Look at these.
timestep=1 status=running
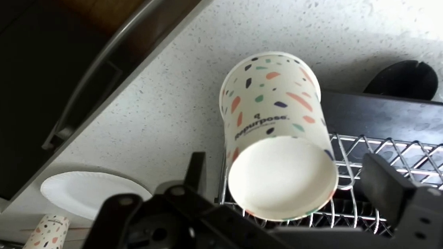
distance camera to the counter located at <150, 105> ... 39.1 cm
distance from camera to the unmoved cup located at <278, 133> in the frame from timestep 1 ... 14.5 cm
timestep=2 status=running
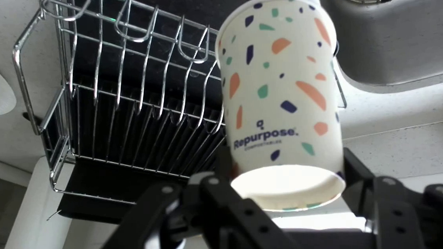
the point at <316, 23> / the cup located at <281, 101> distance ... 5.6 cm
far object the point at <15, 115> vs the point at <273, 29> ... the point at <15, 115>
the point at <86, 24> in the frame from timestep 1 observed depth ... 135.7 cm
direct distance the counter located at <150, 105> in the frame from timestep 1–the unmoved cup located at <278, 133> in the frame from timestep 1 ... 27.7 cm
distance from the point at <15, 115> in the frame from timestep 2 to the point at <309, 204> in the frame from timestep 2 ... 69.2 cm
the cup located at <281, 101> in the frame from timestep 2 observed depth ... 13.9 cm
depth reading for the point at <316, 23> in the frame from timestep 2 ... 16.1 cm
